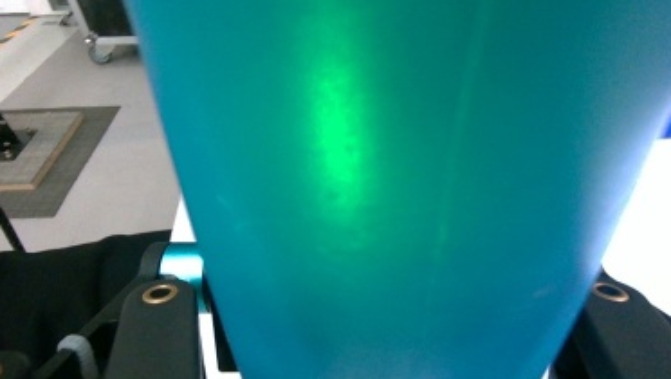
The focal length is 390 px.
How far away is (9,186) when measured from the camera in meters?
1.152

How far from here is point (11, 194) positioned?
1.149 m

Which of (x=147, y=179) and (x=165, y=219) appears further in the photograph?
(x=147, y=179)

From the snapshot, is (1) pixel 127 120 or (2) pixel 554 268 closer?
(2) pixel 554 268

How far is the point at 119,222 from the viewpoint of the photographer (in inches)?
42.35

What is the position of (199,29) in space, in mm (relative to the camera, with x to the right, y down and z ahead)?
(-13, -15, 37)

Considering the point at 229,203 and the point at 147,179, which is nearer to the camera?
the point at 229,203

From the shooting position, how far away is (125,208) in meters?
1.119

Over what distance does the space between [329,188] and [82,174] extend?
1439 mm

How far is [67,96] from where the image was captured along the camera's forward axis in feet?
5.181

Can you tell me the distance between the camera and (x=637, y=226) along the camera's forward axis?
0.793 ft

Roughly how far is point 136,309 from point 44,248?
120.1cm

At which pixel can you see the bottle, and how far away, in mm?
[404, 163], 42 mm

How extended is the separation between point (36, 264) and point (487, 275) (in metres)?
0.357

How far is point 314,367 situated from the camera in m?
0.061

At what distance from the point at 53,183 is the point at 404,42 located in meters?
1.462

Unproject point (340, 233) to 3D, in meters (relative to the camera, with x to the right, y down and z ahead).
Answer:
(0.000, 0.005, 0.047)

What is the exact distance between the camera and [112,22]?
1620 mm
